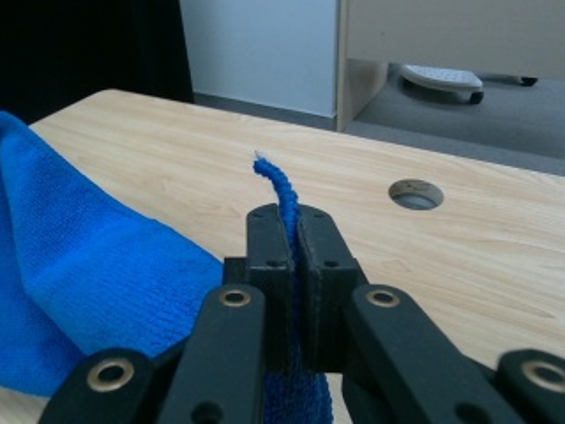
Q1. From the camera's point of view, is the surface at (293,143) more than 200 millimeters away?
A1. Yes.

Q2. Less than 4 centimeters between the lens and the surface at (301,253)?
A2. No.

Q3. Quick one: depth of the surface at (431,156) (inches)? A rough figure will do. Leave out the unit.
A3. 17

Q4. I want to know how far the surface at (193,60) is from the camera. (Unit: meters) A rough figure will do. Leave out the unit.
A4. 1.76

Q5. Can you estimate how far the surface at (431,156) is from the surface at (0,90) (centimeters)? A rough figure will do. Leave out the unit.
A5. 125

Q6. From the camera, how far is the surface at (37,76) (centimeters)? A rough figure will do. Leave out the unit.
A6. 117

